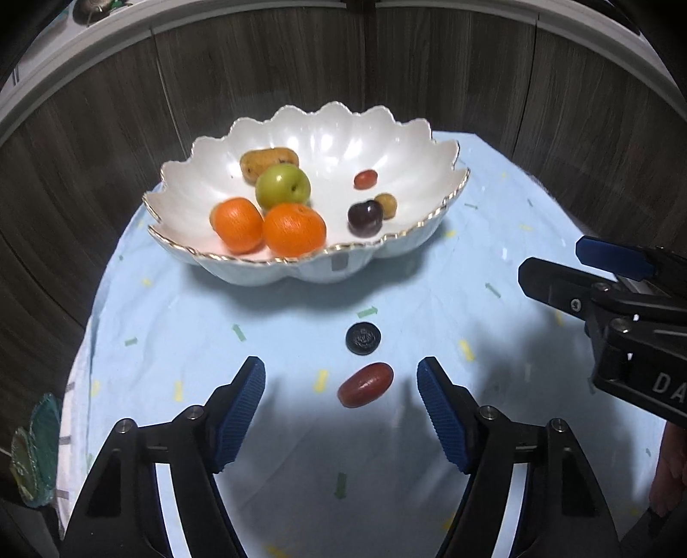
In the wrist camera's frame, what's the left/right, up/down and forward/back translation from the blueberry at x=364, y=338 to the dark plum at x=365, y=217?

0.5 centimeters right, 8.6 centimeters up and 4.1 centimeters forward

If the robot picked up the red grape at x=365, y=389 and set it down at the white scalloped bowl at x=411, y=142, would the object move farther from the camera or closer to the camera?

farther

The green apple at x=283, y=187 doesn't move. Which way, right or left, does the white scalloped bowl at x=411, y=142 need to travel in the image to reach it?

left

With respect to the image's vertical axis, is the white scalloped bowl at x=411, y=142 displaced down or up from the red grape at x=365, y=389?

up

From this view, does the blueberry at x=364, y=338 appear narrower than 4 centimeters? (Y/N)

Y

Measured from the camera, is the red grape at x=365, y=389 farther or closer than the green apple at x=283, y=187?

closer

